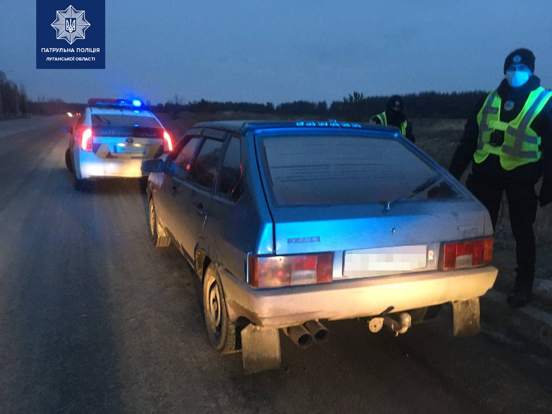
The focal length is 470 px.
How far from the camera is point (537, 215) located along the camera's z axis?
6.38 m

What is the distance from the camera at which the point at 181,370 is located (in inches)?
123

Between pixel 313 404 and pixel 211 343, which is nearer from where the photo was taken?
pixel 313 404

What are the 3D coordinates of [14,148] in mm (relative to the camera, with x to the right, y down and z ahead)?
(-10970, -2473, 19828)

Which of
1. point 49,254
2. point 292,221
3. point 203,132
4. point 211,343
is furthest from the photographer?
point 49,254

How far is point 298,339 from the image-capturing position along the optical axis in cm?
268

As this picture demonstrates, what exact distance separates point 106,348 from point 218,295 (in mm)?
926

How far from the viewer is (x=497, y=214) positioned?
4.17 metres

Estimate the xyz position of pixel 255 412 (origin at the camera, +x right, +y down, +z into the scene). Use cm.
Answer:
(-11, 117, 269)

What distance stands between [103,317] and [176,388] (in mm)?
1292

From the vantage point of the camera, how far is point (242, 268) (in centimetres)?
267

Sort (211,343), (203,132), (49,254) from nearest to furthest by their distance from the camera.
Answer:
(211,343)
(203,132)
(49,254)

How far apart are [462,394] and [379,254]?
1.02m

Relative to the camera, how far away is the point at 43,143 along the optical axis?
75.3 ft

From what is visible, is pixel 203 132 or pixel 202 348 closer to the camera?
pixel 202 348

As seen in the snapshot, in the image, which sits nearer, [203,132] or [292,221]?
[292,221]

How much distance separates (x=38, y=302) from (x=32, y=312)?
224 mm

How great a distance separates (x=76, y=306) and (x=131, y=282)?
0.69 meters

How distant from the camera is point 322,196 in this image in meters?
2.85

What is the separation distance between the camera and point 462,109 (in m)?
60.8

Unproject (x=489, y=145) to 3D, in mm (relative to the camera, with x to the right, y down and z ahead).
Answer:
(1766, -505, 3908)

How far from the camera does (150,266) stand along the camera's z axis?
5.18 meters

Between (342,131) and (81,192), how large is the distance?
292 inches
